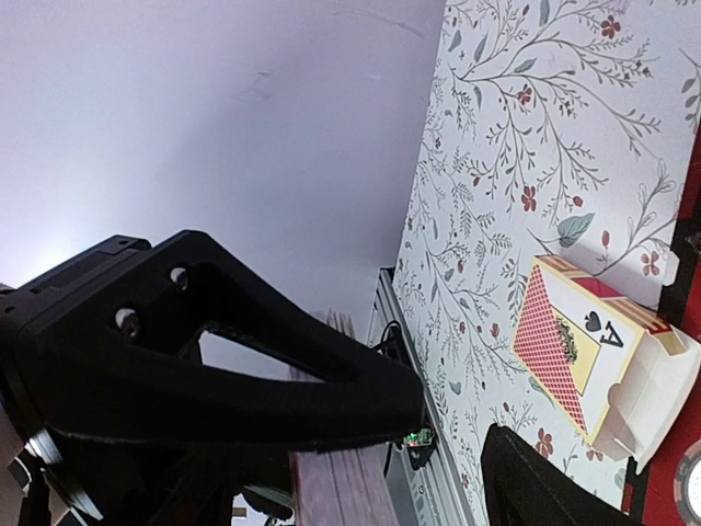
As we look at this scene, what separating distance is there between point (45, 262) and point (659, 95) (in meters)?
0.80

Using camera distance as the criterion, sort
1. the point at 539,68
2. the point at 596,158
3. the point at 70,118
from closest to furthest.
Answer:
the point at 596,158 → the point at 539,68 → the point at 70,118

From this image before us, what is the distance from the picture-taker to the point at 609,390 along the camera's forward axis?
0.13m

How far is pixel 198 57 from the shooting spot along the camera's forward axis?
0.40 meters

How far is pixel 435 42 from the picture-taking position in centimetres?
42.6

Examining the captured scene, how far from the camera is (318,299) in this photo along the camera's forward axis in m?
0.64

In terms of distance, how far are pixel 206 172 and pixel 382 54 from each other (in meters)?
0.29

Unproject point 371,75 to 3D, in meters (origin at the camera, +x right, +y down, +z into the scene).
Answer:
(0.025, -0.241, 0.445)

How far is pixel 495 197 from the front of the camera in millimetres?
276

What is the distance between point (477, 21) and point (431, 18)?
0.511 feet

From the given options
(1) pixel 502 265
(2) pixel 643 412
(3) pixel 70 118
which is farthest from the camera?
(3) pixel 70 118

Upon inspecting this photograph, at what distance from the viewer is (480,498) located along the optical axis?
10.33 inches

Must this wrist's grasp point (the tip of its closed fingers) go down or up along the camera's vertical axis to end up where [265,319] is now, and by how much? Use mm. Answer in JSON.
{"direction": "up", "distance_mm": 38}

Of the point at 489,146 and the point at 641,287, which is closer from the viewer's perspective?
the point at 641,287

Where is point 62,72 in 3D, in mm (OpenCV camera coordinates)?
(-398, -258, 361)

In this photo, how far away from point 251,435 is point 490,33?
13.10 inches

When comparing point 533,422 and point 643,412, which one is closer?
point 643,412

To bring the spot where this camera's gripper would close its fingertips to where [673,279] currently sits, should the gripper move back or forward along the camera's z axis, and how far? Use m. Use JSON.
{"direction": "forward", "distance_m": 0.025}

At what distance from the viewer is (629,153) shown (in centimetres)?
14.5

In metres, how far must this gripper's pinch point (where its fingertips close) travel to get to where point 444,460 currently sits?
0.30

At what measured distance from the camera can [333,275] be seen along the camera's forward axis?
0.62 meters

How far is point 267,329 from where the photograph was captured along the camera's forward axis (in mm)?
89

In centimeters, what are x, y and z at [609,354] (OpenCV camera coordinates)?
(11.1, 4.0, 13.2)

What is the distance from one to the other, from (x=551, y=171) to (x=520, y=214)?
4.4 centimetres

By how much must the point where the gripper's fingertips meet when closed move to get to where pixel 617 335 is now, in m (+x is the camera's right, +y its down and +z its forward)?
(0.111, -0.021, 0.036)

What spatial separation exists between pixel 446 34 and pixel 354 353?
395 millimetres

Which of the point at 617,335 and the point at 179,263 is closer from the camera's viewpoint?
the point at 179,263
